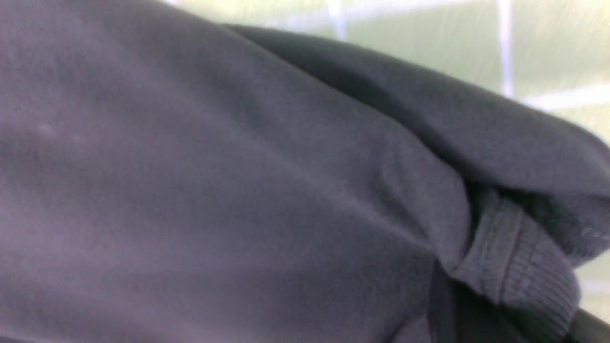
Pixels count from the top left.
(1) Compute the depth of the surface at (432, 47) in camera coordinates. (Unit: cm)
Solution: roughly 13.1cm
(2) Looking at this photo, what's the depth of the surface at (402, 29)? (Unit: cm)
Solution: roughly 13.0cm
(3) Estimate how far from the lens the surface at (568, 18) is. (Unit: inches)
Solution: roughly 4.9in
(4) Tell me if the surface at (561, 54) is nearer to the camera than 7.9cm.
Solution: no
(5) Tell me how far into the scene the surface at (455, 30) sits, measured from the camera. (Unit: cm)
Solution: roughly 12.9cm
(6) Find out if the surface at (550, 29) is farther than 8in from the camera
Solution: no
